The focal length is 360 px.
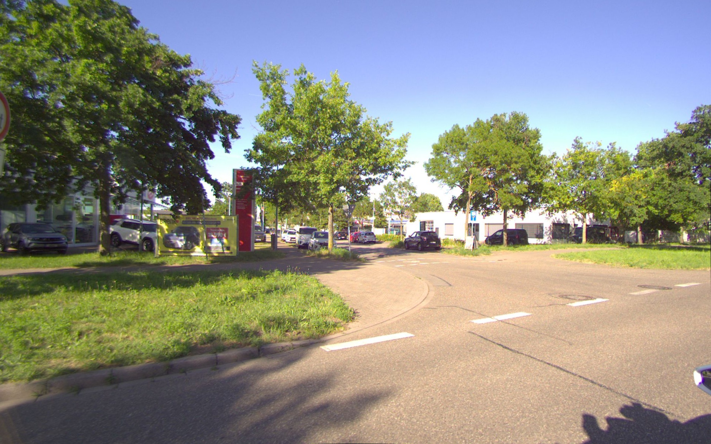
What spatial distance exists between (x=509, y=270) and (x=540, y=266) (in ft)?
8.98

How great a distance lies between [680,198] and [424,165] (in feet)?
51.1

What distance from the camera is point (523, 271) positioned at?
13.0 meters

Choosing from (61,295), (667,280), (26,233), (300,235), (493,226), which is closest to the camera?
(61,295)

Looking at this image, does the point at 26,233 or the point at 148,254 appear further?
the point at 26,233

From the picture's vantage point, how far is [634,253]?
20.6m

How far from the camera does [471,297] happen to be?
8531 mm

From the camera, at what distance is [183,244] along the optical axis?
52.8 ft

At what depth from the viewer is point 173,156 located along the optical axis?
1391cm

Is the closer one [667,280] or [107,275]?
[107,275]

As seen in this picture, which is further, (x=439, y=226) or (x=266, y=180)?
(x=439, y=226)

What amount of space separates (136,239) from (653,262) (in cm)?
2746

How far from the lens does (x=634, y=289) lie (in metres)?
9.61

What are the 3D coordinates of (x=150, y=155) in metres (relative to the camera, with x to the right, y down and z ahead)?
(-8.14, -2.59, 14.31)

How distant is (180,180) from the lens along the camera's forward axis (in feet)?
56.8

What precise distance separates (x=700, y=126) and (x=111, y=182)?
3366 centimetres

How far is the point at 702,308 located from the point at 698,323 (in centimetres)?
159

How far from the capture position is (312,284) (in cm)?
864

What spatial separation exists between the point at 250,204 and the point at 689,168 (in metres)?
29.6

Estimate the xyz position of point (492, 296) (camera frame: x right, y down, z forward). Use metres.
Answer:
(3.12, 1.60, 8.46)

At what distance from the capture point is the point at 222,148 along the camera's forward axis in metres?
16.6

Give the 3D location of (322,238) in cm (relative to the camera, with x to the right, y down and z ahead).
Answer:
(-241, 91, 2468)

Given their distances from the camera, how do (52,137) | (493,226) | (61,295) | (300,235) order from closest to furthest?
(61,295) → (52,137) → (300,235) → (493,226)
